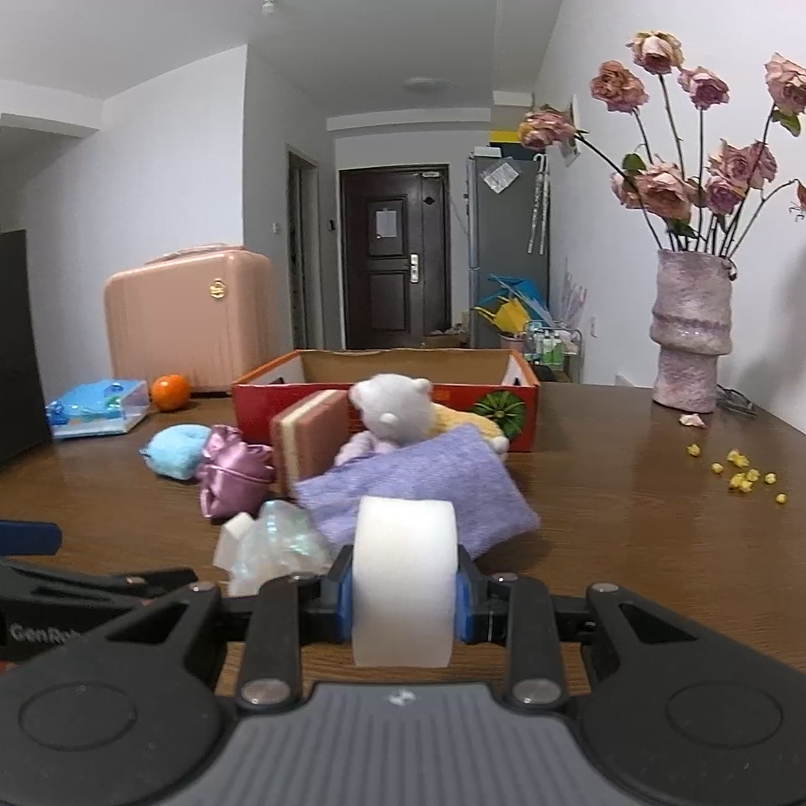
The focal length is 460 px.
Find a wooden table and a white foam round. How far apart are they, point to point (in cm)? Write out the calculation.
Wooden table: pixel (650, 527), depth ≈ 32.5 cm
White foam round: pixel (403, 576), depth ≈ 11.8 cm
Difference in the image plane ≈ 19.7 cm
Depth difference = 32.5 − 11.8 = 20.7 cm
Straight-line distance = √(difference in the image plane² + depth difference²) = √(19.7² + 20.7²) = 28.6 cm
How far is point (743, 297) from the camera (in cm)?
68.8
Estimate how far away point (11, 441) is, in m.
0.492
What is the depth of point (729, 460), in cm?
43.1
